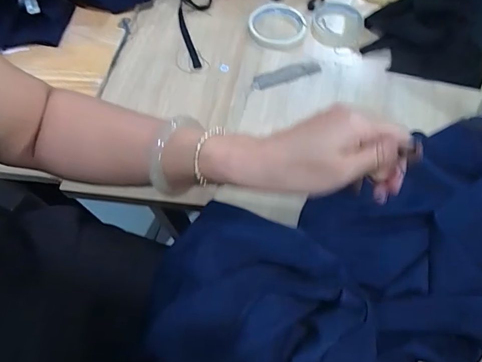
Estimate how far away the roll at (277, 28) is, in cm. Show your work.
Endpoints: (247, 25), (307, 25)
Real span ≈ 9.7 cm
Span in the image = 307 - 247 = 60 px
Focal length ≈ 370 px
Depth = focal length × real span / span in the image = 370 × 9.7 / 60 = 59.8 cm
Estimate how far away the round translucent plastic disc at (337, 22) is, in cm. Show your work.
Endpoints: (310, 25), (363, 25)
Real span ≈ 9.1 cm
Span in the image = 363 - 310 = 53 px
Depth = focal length × real span / span in the image = 370 × 9.1 / 53 = 63.5 cm
